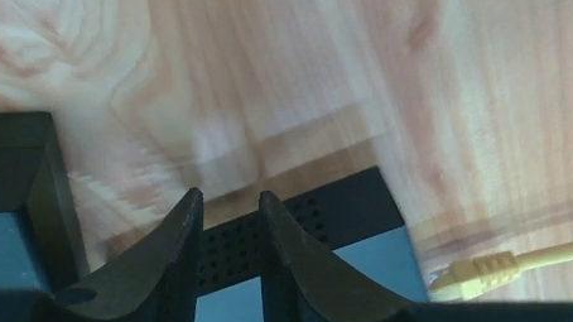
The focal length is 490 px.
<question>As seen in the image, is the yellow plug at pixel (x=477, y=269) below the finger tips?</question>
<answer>Yes</answer>
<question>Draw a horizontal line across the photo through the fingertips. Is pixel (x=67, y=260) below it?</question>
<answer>Yes</answer>
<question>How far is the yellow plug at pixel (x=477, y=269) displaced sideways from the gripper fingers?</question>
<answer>Right by 3.5 inches</answer>
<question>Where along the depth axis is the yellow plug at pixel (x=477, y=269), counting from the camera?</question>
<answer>6.9 inches</answer>
